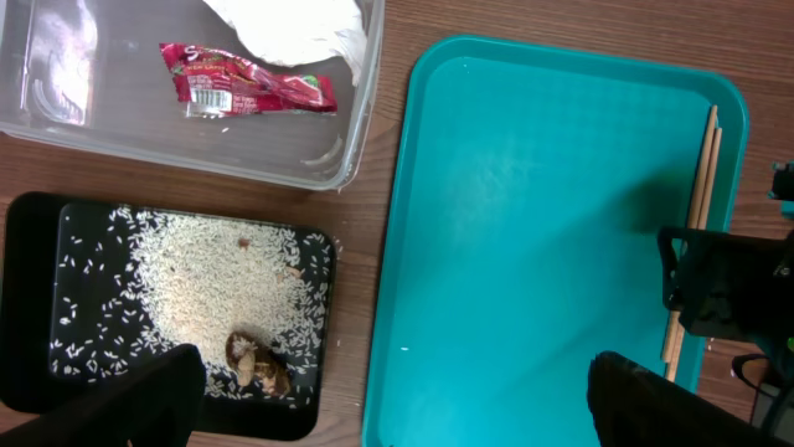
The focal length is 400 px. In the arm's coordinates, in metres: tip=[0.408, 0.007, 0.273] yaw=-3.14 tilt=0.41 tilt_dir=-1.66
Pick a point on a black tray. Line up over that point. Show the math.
Black tray: at (37, 250)
Spot straight below the gripper: (385, 248)
Gap right in the image: about -0.305 m
Gap up in the image: about -0.003 m
Image right, in the arm's axes = (cos(yaw), sin(yaw)) = (cos(-3.14), sin(-3.14)) = (-1.000, -0.002)
Image up, in the arm's axes = (-sin(yaw), cos(yaw)) = (0.002, -1.000)
Move = gap right * image right + gap up * image up = -0.305 * (-1.000, -0.002) + (-0.003) * (0.002, -1.000) = (0.305, 0.004) m
Goal = tip + move = (0.408, 0.007) + (0.305, 0.004) = (0.713, 0.011) m
Distance to move = sqrt(0.305^2 + 0.004^2) = 0.305 m
Lined up before the move (within 0.02 m)? 0.305 >= 0.02, so no
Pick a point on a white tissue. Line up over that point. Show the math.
White tissue: at (299, 29)
Spot straight below the gripper: (385, 248)
Gap right in the image: about -0.070 m
Gap up in the image: about 0.177 m
Image right, in the arm's axes = (cos(yaw), sin(yaw)) = (cos(-3.14), sin(-3.14)) = (-1.000, -0.002)
Image up, in the arm's axes = (-sin(yaw), cos(yaw)) = (0.002, -1.000)
Move = gap right * image right + gap up * image up = -0.070 * (-1.000, -0.002) + 0.177 * (0.002, -1.000) = (0.070, -0.177) m
Goal = tip + move = (0.408, 0.007) + (0.070, -0.177) = (0.478, -0.170) m
Distance to move = sqrt(0.070^2 + (-0.177)^2) = 0.190 m
Lined up before the move (within 0.02 m)? 0.190 >= 0.02, so no
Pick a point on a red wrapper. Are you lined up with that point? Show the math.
Red wrapper: at (249, 90)
Spot straight below the gripper: (385, 248)
Gap right in the image: about -0.114 m
Gap up in the image: about 0.133 m
Image right, in the arm's axes = (cos(yaw), sin(yaw)) = (cos(-3.14), sin(-3.14)) = (-1.000, -0.002)
Image up, in the arm's axes = (-sin(yaw), cos(yaw)) = (0.002, -1.000)
Move = gap right * image right + gap up * image up = -0.114 * (-1.000, -0.002) + 0.133 * (0.002, -1.000) = (0.114, -0.133) m
Goal = tip + move = (0.408, 0.007) + (0.114, -0.133) = (0.522, -0.126) m
Distance to move = sqrt(0.114^2 + (-0.133)^2) = 0.175 m
Lined up (within 0.02 m)? 0.175 >= 0.02, so no
